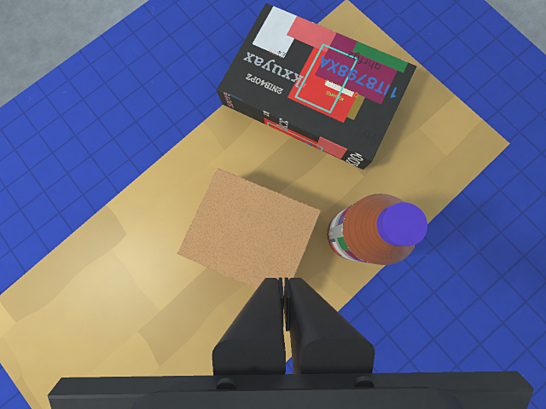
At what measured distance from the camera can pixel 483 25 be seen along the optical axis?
38.1 cm

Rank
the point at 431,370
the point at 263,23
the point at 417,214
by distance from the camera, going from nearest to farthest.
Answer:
the point at 417,214, the point at 431,370, the point at 263,23

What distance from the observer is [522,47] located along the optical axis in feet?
1.230

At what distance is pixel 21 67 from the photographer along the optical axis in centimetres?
112.9

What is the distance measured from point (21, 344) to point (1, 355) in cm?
2.6

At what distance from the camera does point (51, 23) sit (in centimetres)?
115.6

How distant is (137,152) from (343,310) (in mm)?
321

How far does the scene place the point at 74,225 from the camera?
35.7 cm

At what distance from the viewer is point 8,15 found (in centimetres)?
116.8

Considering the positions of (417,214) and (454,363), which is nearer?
(417,214)

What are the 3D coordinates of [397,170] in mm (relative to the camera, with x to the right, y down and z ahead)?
(154, -41, 352)

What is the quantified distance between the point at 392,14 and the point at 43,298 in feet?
1.881

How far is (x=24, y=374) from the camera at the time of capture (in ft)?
1.079

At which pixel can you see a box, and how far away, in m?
(248, 231), 0.290 m

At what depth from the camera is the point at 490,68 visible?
0.372 m

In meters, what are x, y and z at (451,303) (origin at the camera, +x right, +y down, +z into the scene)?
(0.206, 0.114, 0.329)

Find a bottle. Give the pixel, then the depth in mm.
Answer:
(377, 230), 211 mm

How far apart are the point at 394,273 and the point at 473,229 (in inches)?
4.30

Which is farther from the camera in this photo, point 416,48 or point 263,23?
point 416,48
